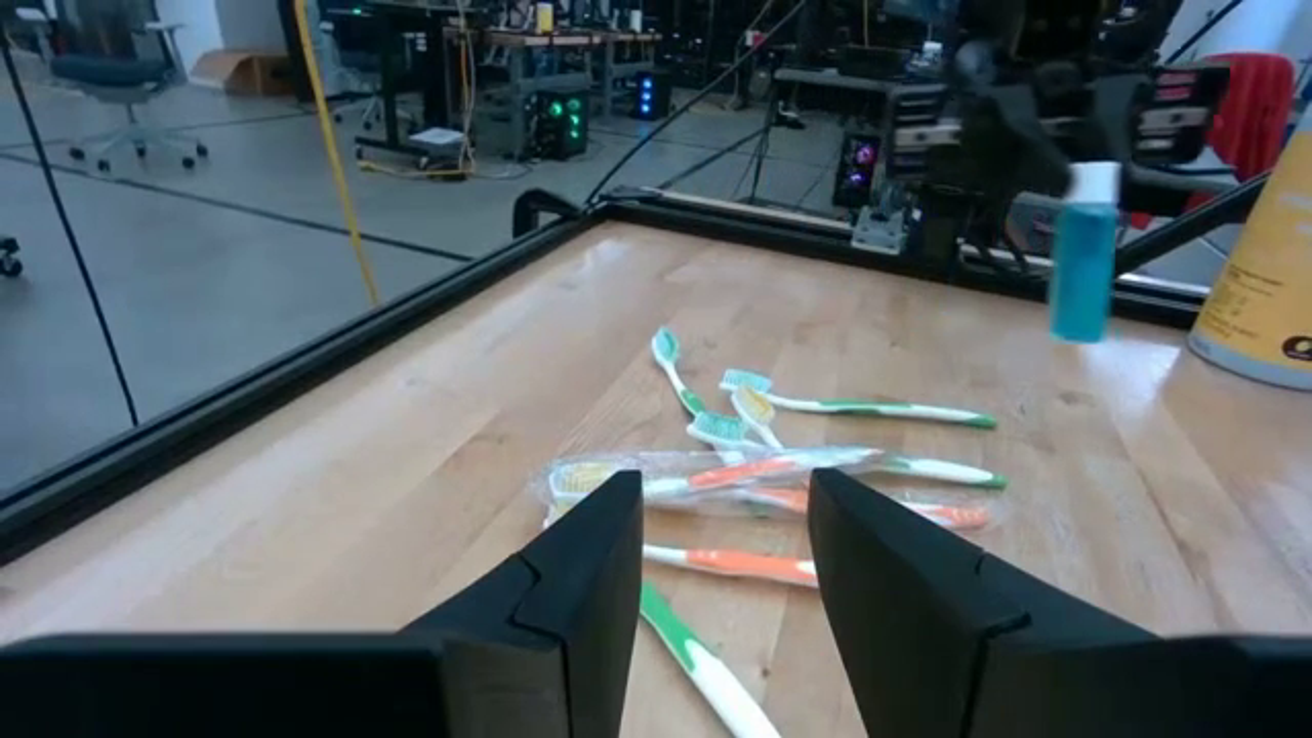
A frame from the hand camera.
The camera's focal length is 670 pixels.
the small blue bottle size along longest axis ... 9.1 cm.
